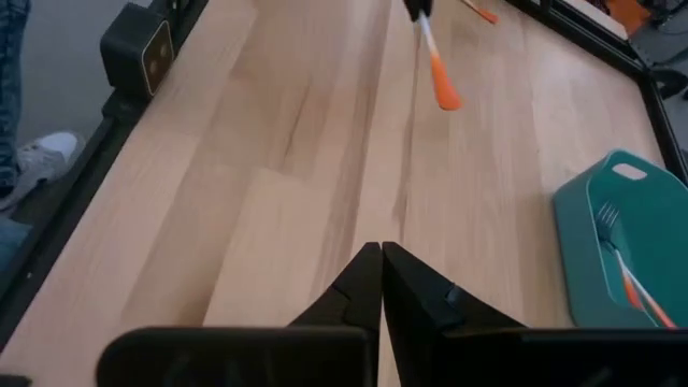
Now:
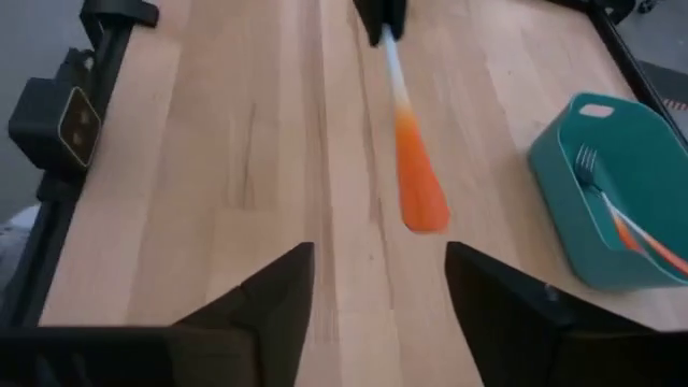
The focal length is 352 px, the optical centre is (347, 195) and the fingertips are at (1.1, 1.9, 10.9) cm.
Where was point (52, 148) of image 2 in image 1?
[129, 71]
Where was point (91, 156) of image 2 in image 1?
[158, 88]
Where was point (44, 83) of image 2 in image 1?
[139, 9]
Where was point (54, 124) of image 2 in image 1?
[140, 48]
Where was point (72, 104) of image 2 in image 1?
[158, 35]
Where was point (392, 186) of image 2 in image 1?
[421, 195]
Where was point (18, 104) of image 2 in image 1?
[114, 21]
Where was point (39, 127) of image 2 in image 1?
[127, 47]
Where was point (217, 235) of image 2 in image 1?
[252, 191]
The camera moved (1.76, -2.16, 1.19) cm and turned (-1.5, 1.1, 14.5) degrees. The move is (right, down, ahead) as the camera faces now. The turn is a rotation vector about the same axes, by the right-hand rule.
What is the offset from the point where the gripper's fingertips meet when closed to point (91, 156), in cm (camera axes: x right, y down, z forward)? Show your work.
Same point in image 1: (158, 88)
Lens distortion: small
Without the rotation = (158, 88) rotated by (1.5, -1.1, -14.5) degrees = (126, 129)
Disparity in x = 126 - 91 = 35 px
Pixels from centre = 126 - 347 = -221 px
Depth = (focal length × move right - pixels from centre × move ahead) / disparity = (352 × 1.76 - (-221) × 1.19) / 35 = (619.52 - (-262.99)) / 35 = 882.51 / 35 = 25.2 cm
Right of the camera ≈ -18.5 cm
Down from the camera ≈ -2.8 cm
Offset = (right, down, depth) - fingertips = (-18.5, -2.8, 25.2) - (1.1, 1.9, 10.9) = (-19.6, -4.7, 14.3) cm
Would closing now pinch that exact spot? no
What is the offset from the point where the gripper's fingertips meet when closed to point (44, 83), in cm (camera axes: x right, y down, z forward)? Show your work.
Same point in image 1: (139, 9)
Lens distortion: small
Without the rotation = (139, 9) rotated by (1.5, -1.1, -14.5) degrees = (85, 55)
Disparity in x = 85 - 44 = 41 px
Pixels from centre = 85 - 347 = -262 px
Depth = (focal length × move right - pixels from centre × move ahead) / disparity = (352 × 1.76 - (-262) × 1.19) / 41 = (619.52 - (-311.78)) / 41 = 931.3 / 41 = 22.7 cm
Right of the camera ≈ -19.8 cm
Down from the camera ≈ -7.3 cm
Offset = (right, down, depth) - fingertips = (-19.8, -7.3, 22.7) - (1.1, 1.9, 10.9) = (-20.9, -9.2, 11.8) cm
Would closing now pinch that exact spot? no
